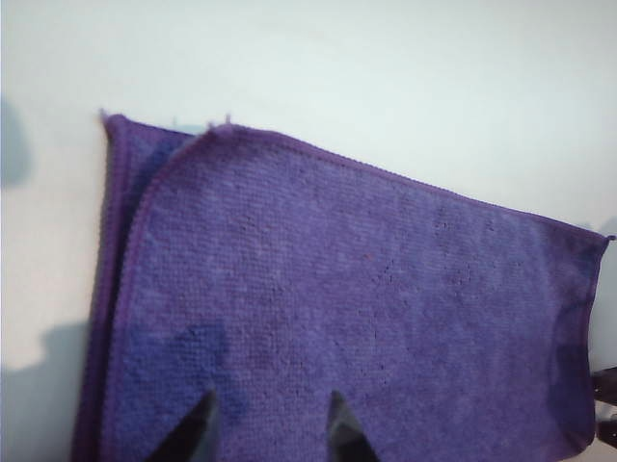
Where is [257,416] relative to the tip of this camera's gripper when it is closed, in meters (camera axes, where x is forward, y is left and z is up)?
(0.059, 0.011, -0.027)

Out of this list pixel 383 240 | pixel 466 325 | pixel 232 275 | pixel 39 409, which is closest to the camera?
pixel 39 409

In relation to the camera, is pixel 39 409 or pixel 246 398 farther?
pixel 246 398

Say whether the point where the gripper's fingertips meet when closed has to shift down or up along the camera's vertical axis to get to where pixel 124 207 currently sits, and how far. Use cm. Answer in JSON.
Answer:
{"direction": "up", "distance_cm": 4.5}

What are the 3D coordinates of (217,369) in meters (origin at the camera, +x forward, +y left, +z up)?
(0.147, 0.033, -0.046)

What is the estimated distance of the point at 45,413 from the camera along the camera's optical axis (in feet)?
0.40

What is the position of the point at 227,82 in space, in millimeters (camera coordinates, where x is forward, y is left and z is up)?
(157, 32, 54)

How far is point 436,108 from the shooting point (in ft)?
0.76

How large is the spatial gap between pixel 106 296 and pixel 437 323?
0.15m

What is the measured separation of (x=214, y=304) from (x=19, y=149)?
2.83 inches

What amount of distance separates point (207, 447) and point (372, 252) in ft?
0.39

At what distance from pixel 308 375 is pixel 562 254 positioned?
0.22 metres

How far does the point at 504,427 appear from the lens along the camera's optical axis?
245mm

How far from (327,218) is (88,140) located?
0.294 feet

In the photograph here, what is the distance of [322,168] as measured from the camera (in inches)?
6.95

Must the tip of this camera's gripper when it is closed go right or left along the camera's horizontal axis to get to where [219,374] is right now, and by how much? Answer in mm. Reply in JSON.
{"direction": "left", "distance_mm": 24}

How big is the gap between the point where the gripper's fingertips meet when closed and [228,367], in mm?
59

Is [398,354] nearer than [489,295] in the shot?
Yes

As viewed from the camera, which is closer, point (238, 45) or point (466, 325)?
point (238, 45)

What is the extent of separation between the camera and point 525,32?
0.953 ft

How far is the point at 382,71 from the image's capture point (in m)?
0.21

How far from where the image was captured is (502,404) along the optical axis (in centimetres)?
24.6

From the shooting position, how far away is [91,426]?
125mm

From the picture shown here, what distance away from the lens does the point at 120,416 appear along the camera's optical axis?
0.426ft

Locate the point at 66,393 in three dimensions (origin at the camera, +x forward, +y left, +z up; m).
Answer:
(0.125, 0.072, -0.046)

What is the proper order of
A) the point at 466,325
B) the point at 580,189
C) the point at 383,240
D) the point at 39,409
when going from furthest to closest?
the point at 580,189
the point at 466,325
the point at 383,240
the point at 39,409

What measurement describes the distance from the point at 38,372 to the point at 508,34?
300 millimetres
